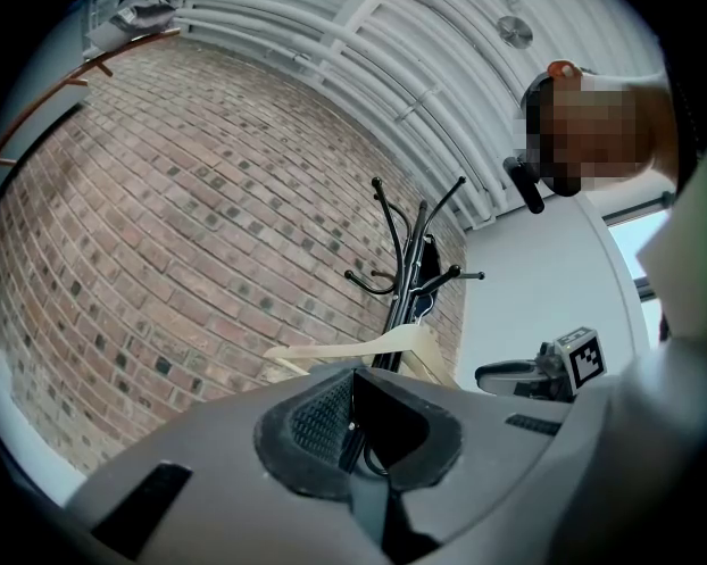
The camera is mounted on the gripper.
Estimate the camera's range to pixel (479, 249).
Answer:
1.333 m
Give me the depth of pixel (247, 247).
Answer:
0.455 m
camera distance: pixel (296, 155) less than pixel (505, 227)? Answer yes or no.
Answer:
Yes
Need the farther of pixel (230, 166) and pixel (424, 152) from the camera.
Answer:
Pixel (424, 152)
